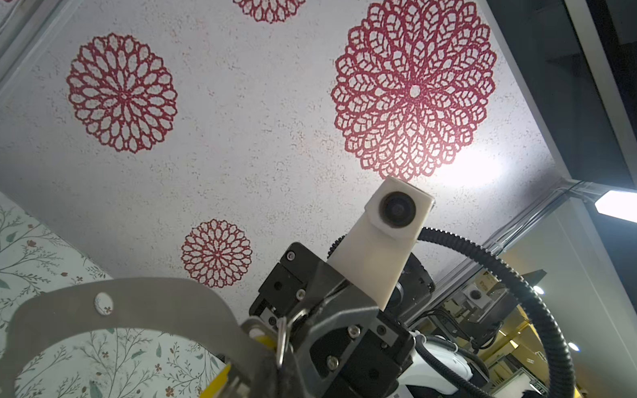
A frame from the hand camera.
Check whether the distance from the camera to pixel (242, 137) is below 400 mm. (yes/no) no
Can you tell me whether pixel (342, 228) or pixel (458, 366) is closer to the camera? pixel (458, 366)
In three-dimensional space, how far apart are pixel (223, 90) and pixel (458, 366), in millimetres? 615
